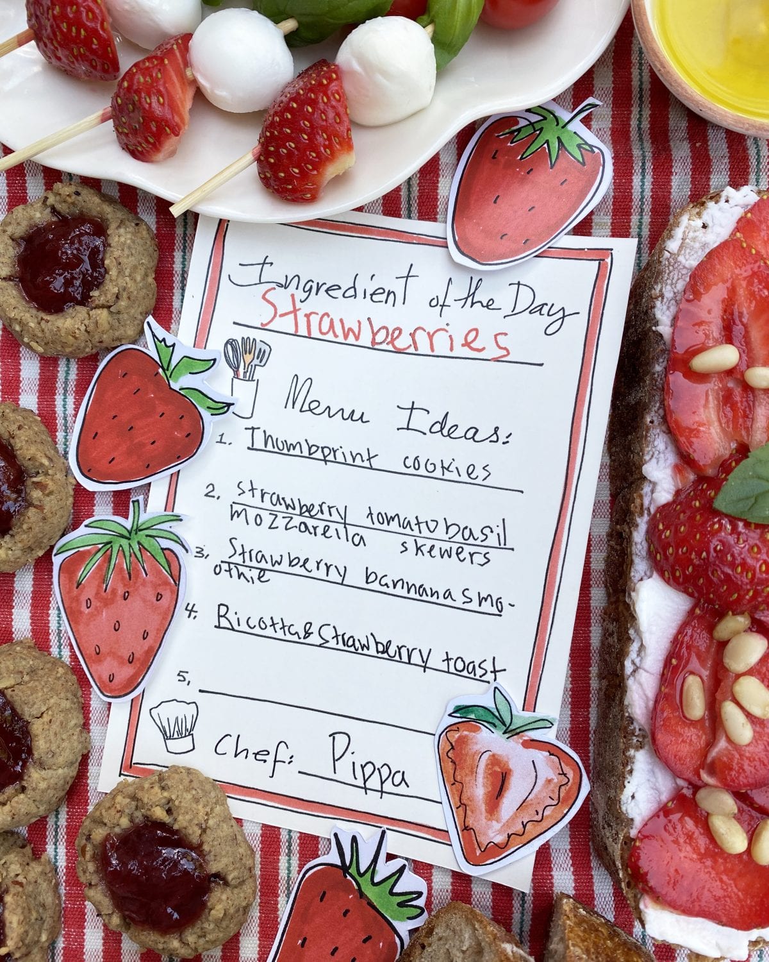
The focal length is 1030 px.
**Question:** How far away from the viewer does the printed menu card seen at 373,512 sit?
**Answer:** 11.2in

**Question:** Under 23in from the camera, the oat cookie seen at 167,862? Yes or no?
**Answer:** yes

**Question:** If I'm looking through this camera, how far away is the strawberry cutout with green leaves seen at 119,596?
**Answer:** 11.3in

